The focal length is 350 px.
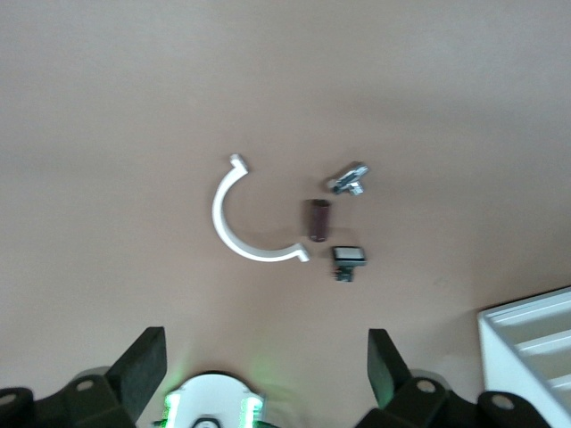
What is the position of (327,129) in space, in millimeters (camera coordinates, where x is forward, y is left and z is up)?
(488, -56, 125)

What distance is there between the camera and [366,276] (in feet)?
1.96

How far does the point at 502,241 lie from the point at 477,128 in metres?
0.21

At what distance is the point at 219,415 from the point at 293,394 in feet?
0.53

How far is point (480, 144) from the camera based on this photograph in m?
0.51

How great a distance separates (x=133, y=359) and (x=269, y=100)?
1.336 feet

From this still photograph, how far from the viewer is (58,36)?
16.77 inches

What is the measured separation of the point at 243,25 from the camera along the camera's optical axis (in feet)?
1.41

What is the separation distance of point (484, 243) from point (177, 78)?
1.784 feet

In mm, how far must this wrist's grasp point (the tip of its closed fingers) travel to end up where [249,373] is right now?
581

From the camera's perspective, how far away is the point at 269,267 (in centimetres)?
58.2

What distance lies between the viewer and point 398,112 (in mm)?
483

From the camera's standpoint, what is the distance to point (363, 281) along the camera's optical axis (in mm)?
603

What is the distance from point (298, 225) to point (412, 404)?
456 millimetres

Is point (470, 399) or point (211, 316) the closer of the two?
point (211, 316)

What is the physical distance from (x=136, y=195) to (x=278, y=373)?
43.8 cm

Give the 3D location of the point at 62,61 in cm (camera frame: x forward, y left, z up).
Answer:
(43.8, 28.8, 20.0)

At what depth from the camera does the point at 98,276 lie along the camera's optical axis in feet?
1.89

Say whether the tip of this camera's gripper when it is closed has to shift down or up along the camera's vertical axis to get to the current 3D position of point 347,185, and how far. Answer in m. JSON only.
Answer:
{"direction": "up", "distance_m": 0.110}

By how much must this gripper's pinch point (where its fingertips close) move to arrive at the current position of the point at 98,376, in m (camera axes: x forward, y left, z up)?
(-0.054, 0.051, 0.011)

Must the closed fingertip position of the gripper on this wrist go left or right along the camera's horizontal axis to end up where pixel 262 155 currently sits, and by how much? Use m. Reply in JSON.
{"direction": "left", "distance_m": 0.027}

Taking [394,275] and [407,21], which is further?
[394,275]

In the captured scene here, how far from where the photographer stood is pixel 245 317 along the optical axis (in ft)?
2.05

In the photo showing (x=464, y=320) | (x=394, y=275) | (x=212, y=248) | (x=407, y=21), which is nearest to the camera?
(x=407, y=21)

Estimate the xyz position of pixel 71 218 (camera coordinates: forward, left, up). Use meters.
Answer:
(0.530, 0.334, 0.000)

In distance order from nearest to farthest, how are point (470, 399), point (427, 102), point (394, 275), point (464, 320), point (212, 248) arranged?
point (427, 102), point (212, 248), point (394, 275), point (464, 320), point (470, 399)

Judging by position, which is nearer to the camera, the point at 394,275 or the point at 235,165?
the point at 235,165
